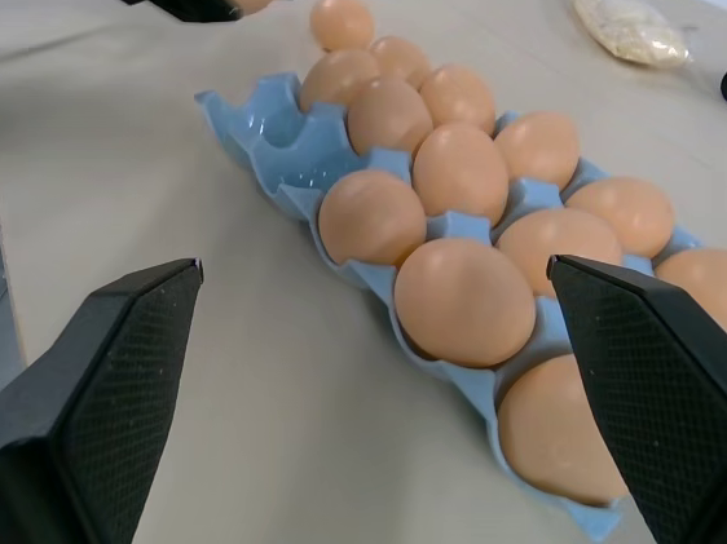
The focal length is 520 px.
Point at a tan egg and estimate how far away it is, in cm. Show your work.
Position in the image: (465, 304)
Edge pixels: (395, 282), (533, 322)
Size in pixels = √((533 - 395)² + (322 - 282)²) = 144 px
Real size ≈ 4.7 cm
Distance from the camera = focal length · real size / size in pixels = 520 · 4.7 / 144 = 17.0 cm
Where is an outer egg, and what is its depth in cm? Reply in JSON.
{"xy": [554, 446], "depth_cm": 14.8}
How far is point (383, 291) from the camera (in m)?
0.18
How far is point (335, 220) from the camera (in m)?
0.19
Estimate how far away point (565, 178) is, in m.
0.24
